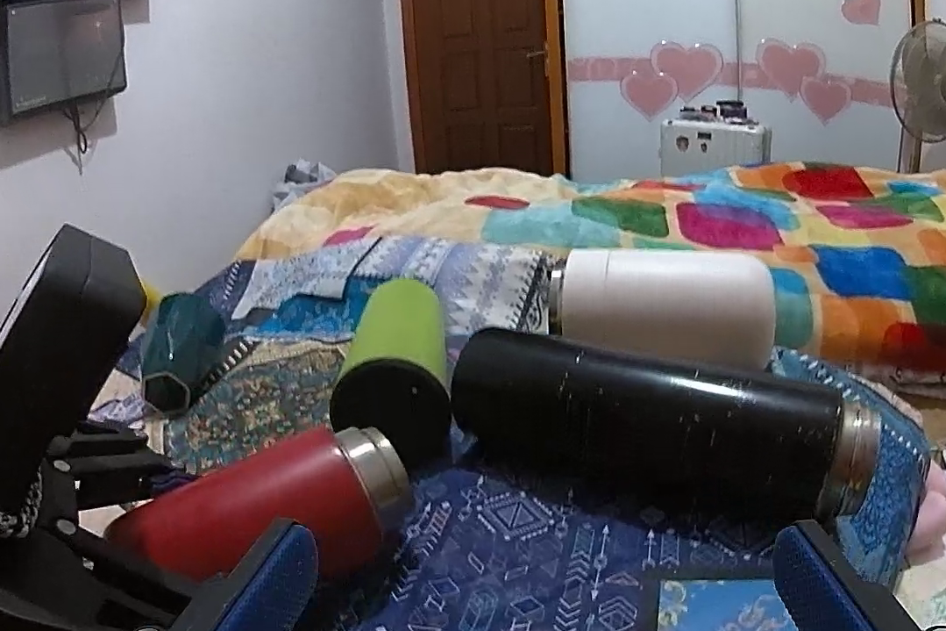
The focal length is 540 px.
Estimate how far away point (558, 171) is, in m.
2.149
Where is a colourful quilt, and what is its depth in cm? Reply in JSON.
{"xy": [898, 270], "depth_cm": 65.9}
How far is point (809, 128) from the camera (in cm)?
183.1
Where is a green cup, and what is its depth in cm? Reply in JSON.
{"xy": [391, 385], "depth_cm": 26.7}
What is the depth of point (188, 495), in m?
0.169
